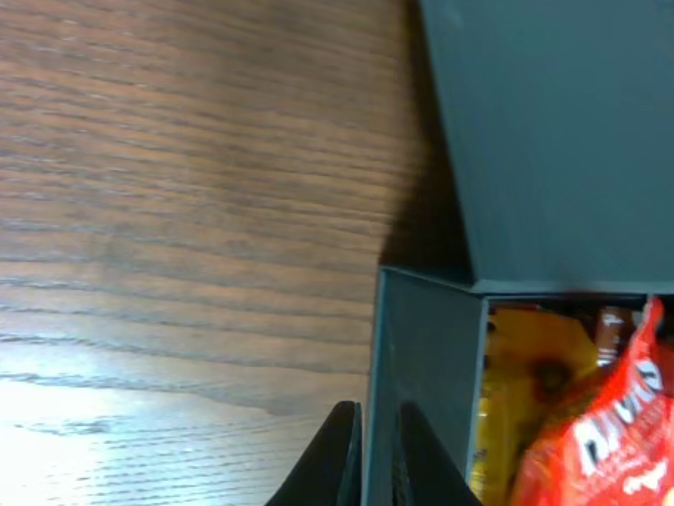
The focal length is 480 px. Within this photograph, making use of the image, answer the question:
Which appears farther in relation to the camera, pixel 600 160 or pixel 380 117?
pixel 380 117

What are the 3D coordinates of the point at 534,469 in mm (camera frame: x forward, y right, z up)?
(185, 79, -87)

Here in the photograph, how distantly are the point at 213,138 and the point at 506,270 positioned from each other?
5.07 inches

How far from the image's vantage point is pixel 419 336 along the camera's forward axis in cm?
19.9

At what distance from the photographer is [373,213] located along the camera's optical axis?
0.753 feet

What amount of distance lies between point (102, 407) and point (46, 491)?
3.8 cm

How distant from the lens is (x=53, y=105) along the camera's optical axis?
0.185 meters

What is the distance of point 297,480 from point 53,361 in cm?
16.7

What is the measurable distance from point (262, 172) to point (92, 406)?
0.118 m

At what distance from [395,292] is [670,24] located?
22.9 centimetres

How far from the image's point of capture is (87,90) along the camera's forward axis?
0.617ft

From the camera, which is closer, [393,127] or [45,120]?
[45,120]

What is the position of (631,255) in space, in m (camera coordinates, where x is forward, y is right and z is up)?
(0.185, 0.119, -0.001)

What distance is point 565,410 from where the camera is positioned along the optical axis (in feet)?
0.629

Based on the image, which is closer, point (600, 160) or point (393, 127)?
point (600, 160)

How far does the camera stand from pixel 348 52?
218 mm

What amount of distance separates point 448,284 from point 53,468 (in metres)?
0.172

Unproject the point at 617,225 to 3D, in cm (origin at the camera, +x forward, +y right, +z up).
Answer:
(18.8, 11.5, 1.1)

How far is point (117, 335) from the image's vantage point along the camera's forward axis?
0.200 meters

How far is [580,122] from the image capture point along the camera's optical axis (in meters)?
0.204

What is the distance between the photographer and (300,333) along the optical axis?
224mm
